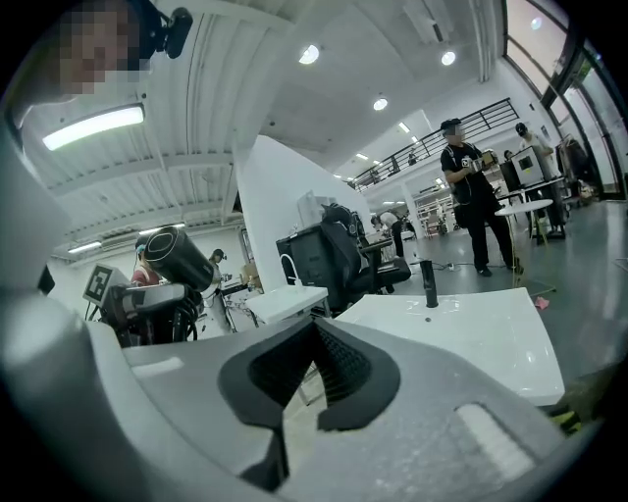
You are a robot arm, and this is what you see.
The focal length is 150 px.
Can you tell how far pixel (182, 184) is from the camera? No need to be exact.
About 2.1 m

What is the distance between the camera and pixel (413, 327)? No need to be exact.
About 0.4 m

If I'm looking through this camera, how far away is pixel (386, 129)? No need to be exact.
About 4.7 m

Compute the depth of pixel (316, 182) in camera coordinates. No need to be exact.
About 3.4 m

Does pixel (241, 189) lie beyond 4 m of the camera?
No

